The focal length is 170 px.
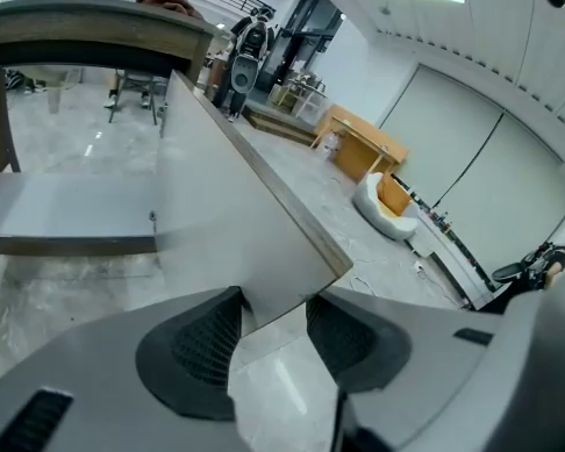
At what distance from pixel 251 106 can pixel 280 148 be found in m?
1.165

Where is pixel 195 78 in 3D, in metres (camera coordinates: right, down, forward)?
(-0.147, -0.249, 0.216)

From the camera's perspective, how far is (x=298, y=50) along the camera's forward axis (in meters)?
3.934

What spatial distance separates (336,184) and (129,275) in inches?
94.11

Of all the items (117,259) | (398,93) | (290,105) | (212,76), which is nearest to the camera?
(117,259)

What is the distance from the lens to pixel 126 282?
499 millimetres

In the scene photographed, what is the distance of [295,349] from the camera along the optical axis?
2.206 feet

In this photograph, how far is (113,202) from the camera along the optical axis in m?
0.442

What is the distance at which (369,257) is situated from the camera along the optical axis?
1.450m

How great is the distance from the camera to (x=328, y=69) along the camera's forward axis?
3184 mm

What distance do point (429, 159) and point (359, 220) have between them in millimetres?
1939

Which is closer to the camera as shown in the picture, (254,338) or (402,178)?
(254,338)

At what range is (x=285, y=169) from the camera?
1.873 metres

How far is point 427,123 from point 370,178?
175.2cm

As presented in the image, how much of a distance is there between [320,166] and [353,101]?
1968 mm

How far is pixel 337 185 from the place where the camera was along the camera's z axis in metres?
2.364

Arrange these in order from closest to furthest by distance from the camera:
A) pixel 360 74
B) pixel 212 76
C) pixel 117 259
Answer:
pixel 117 259, pixel 212 76, pixel 360 74

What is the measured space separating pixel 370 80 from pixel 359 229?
10.709 feet

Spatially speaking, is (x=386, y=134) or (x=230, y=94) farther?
(x=386, y=134)

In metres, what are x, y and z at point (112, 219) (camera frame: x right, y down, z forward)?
(-0.530, -0.004, 0.414)

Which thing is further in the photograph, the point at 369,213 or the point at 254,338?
the point at 369,213

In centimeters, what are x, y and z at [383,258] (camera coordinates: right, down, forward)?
(94.4, 32.4, 155.8)

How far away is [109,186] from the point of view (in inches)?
18.29
